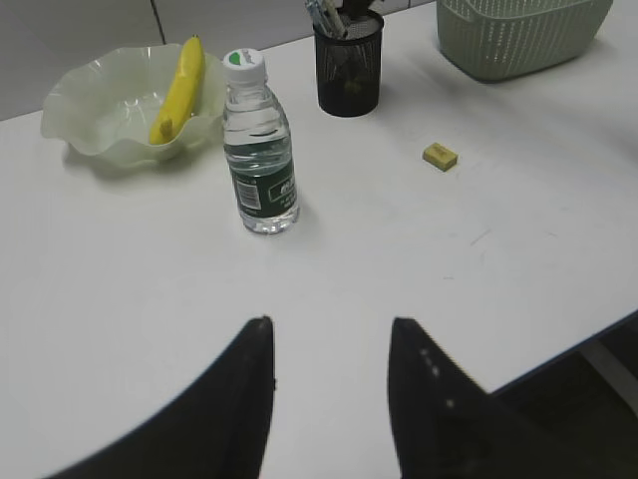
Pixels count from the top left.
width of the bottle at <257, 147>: 0.05 metres
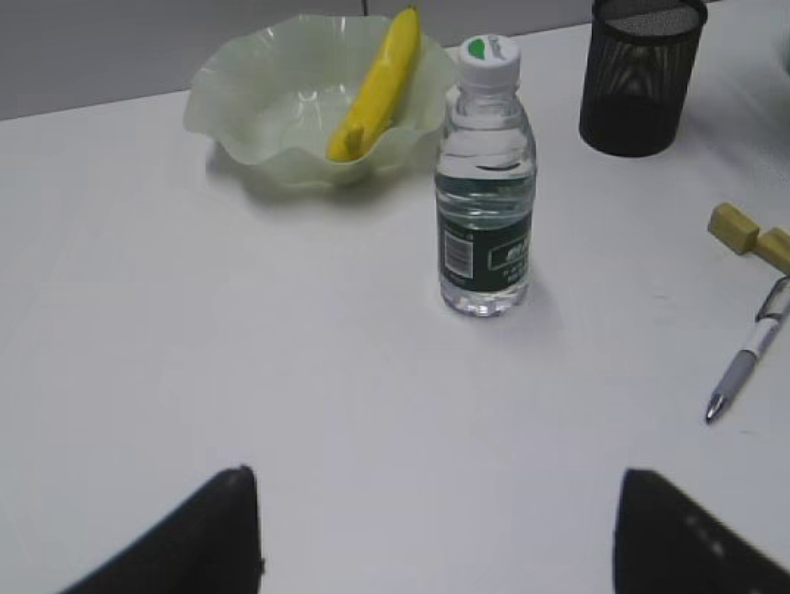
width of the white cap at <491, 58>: 0.03 metres
